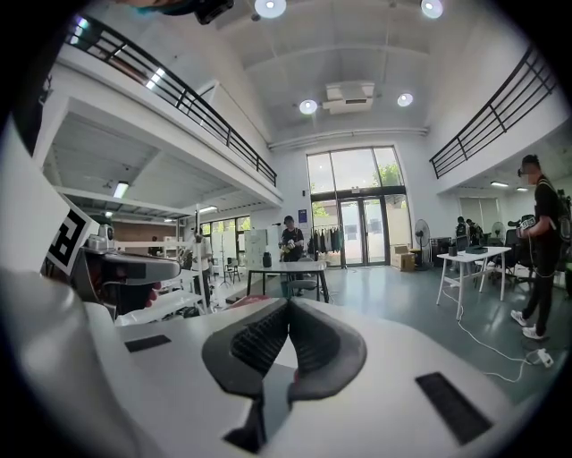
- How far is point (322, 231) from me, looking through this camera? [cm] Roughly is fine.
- approx. 445 centimetres
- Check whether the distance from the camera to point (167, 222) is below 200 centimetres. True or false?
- false
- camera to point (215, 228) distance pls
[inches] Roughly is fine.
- approx. 218 inches
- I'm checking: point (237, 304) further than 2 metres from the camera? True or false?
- false
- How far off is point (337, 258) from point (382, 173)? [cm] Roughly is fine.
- approx. 350 centimetres
